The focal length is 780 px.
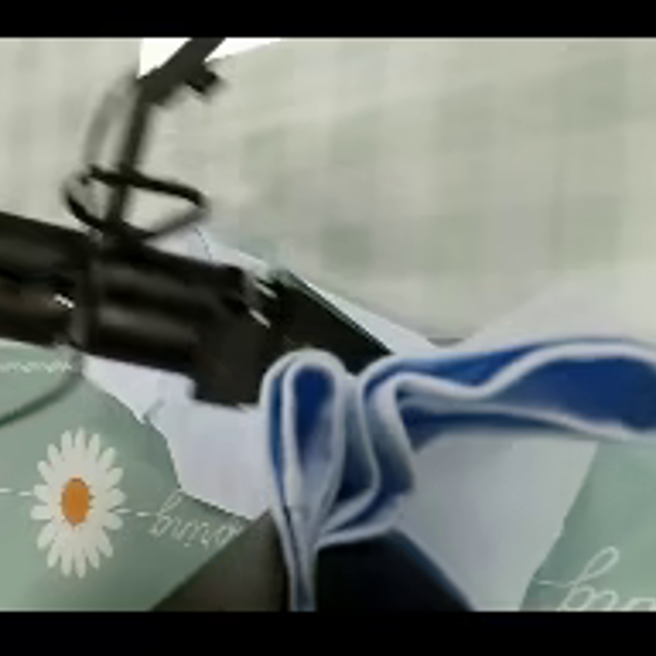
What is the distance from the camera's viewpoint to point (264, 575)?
0.461ft

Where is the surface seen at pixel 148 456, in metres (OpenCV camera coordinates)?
(-0.138, 0.099, 0.595)

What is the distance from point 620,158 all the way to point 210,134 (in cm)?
30.9

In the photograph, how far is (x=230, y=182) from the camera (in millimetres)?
593

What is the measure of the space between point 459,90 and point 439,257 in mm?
105

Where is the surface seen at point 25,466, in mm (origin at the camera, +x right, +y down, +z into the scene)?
(-265, 121, 671)

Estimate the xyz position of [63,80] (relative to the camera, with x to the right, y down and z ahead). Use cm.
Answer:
(-24.5, -22.9, 73.1)

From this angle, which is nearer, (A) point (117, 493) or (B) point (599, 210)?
(B) point (599, 210)

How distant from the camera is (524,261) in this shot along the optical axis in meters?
0.459

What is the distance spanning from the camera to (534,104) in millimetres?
470

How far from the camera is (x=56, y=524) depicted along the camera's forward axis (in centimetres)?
64.1

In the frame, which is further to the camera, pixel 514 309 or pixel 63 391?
pixel 63 391

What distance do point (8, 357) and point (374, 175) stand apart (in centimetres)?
39.1

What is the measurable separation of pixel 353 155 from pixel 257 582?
16.91 inches

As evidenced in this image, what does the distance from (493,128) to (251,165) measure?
0.612ft

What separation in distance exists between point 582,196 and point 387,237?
0.402 feet

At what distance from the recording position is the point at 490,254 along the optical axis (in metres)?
0.471

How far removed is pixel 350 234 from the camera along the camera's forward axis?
1.732 feet

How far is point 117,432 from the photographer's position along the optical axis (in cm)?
61.6

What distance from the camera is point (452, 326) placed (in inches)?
18.79
